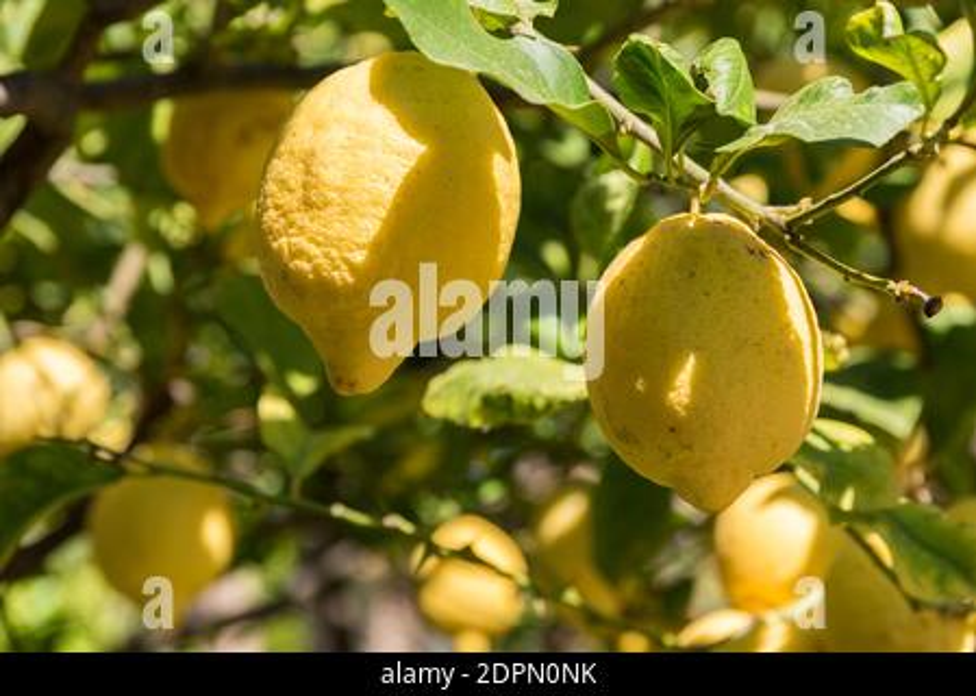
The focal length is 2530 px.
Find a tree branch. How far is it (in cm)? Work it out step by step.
Pixel: (764, 212)
Edges: (590, 90), (929, 316)
Size in pixels = √((929 − 590)² + (316 − 90)²) = 407 px
Actual size ≈ 11.6 cm
Depth = focal length × actual size ÷ size in pixels = 2530 × 11.6 ÷ 407 = 72.1 cm
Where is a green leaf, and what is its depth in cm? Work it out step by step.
Pixel: (835, 116)
Edges: (720, 148), (920, 101)
Size in pixels = √((920 − 720)² + (148 − 101)²) = 205 px
Actual size ≈ 5.6 cm
Depth = focal length × actual size ÷ size in pixels = 2530 × 5.6 ÷ 205 = 69.1 cm
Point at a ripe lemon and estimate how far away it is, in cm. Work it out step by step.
Pixel: (385, 209)
Edges: (333, 383), (433, 66)
Size in pixels = √((433 − 333)² + (383 − 66)²) = 332 px
Actual size ≈ 8.9 cm
Depth = focal length × actual size ÷ size in pixels = 2530 × 8.9 ÷ 332 = 67.8 cm
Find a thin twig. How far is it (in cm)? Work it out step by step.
Pixel: (368, 525)
Edges: (64, 442), (672, 642)
Size in pixels = √((672 − 64)² + (642 − 442)²) = 640 px
Actual size ≈ 23.0 cm
Depth = focal length × actual size ÷ size in pixels = 2530 × 23.0 ÷ 640 = 90.9 cm
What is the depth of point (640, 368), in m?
0.680
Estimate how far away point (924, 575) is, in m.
0.801
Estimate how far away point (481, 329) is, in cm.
96.6
